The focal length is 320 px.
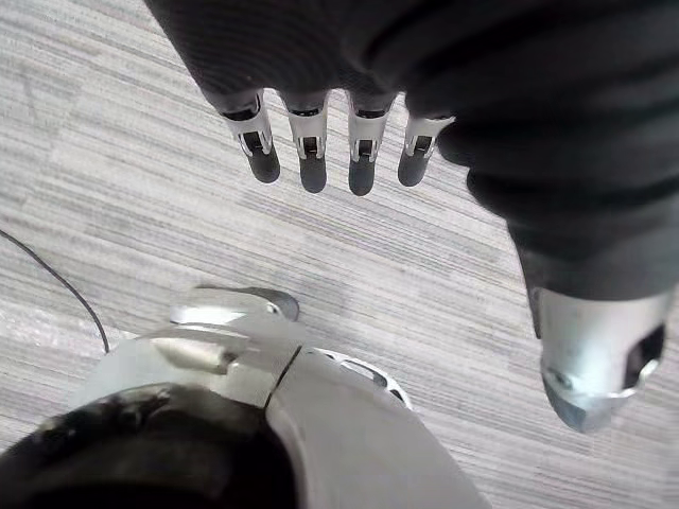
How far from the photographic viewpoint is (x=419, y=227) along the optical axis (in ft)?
2.13

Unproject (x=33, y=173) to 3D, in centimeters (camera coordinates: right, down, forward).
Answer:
(-50.6, -14.5, 51.4)

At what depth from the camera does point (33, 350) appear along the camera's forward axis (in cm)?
51.0

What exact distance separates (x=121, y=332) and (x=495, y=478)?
0.76 m

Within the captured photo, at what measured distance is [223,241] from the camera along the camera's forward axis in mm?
569

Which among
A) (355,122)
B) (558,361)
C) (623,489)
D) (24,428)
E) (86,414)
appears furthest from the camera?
(623,489)

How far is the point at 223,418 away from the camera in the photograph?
115 mm

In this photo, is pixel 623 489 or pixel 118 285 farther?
pixel 623 489

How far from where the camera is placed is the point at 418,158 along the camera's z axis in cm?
15.9

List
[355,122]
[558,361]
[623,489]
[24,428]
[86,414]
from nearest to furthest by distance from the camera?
[558,361]
[86,414]
[355,122]
[24,428]
[623,489]

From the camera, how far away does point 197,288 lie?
0.56 meters

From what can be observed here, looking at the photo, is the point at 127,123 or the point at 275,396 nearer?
the point at 275,396

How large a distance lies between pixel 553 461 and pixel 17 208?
110.0 centimetres

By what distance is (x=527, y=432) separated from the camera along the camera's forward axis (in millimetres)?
682

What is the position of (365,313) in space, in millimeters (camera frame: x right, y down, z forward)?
(30, 95, 620)

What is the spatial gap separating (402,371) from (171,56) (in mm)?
702

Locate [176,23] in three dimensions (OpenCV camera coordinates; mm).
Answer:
(-38, -53, 71)

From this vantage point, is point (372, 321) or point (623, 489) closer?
point (372, 321)

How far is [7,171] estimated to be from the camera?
0.51m

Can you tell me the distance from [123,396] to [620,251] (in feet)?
0.49

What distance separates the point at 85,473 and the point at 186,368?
2.09 inches

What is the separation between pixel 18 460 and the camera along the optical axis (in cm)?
9.1

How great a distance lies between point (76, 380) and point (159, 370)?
0.55 meters
